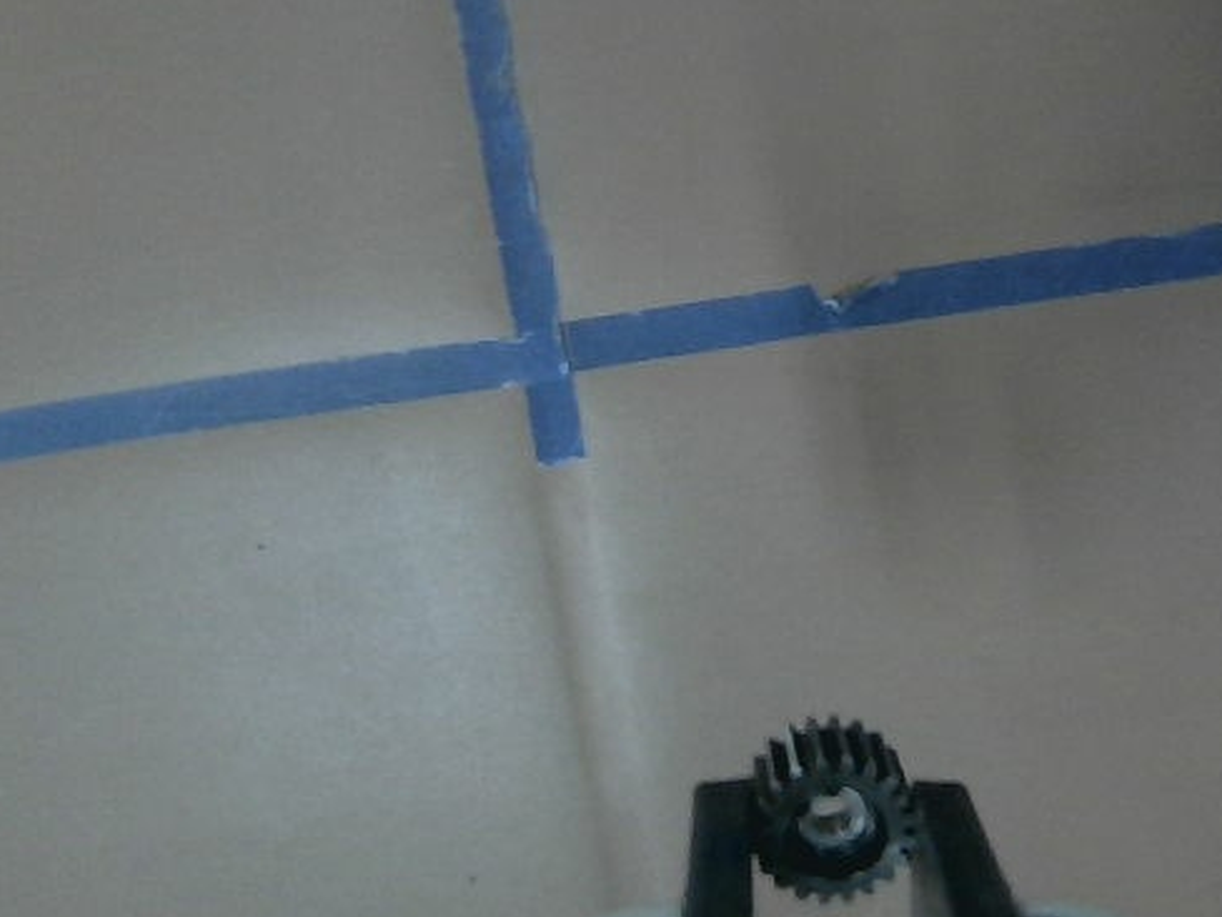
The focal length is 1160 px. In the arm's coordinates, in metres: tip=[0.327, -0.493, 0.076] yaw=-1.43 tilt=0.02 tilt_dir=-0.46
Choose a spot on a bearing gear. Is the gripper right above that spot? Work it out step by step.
Bearing gear: pixel (825, 803)
Going straight down, the gripper lands at: (829, 855)
Gap right in the image ≈ -0.001 m
Gap up in the image ≈ 0.011 m
Image right, in the arm's axes = (cos(yaw), sin(yaw)) = (cos(-1.43), sin(-1.43)) = (0.140, -0.990)
Image up, in the arm's axes = (-sin(yaw), cos(yaw)) = (0.990, 0.140)
Move = gap right × image right + gap up × image up = -0.001 × (0.140, -0.990) + 0.011 × (0.990, 0.140) = (0.011, 0.003) m
New position = tip + move = (0.327, -0.493) + (0.011, 0.003) = (0.338, -0.490) m
Length of the move = √(0.011² + 0.003²) = 0.011 m
Lined up (within 0.02 m)? 0.011 < 0.02, so yes
